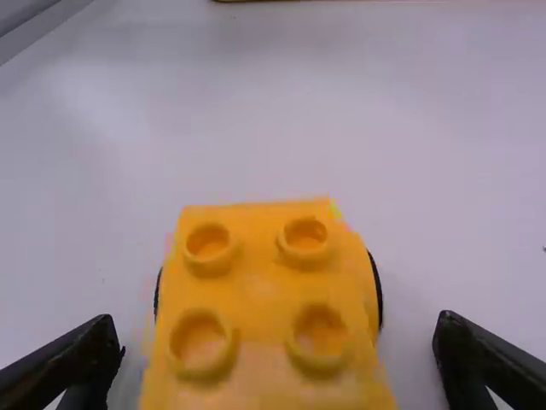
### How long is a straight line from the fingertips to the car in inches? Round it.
1 inch

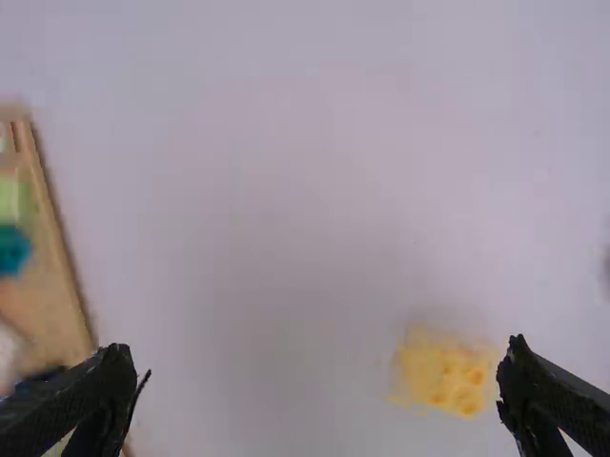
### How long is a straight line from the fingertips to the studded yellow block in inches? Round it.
5 inches

